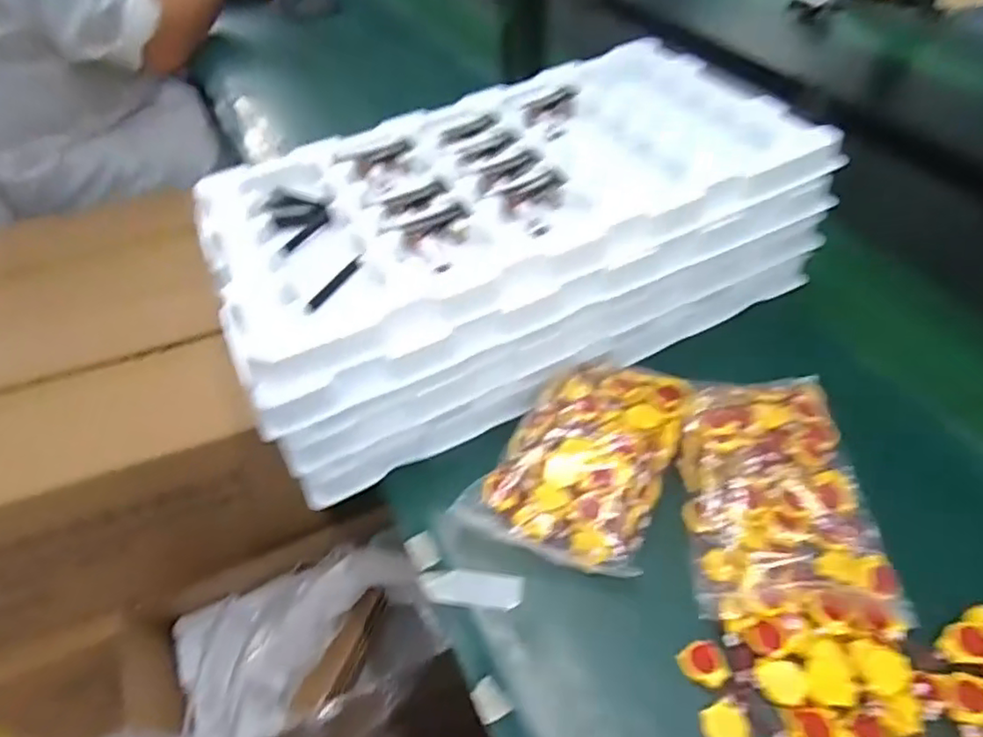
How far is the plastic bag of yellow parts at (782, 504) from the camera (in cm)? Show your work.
Endpoints: (793, 378), (793, 607)
Physical size ~ 14.1 cm
Apparent size = 607 - 378 = 229 px
Focal length ~ 640 px
Depth = focal length * physical size / apparent size = 640 * 14.1 / 229 = 39.4 cm
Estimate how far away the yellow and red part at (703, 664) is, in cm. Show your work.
Endpoints: (688, 644), (723, 686)
Physical size ~ 2.9 cm
Apparent size = sqrt((723 - 688)**2 + (686 - 644)**2) = 55 px
Depth = focal length * physical size / apparent size = 640 * 2.9 / 55 = 33.7 cm
